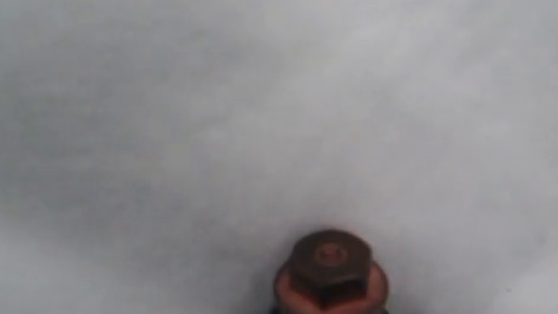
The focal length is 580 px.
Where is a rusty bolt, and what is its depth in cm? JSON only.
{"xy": [330, 261], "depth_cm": 10.3}
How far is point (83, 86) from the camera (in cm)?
8.7
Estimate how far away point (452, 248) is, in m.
0.13
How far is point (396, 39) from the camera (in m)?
0.10
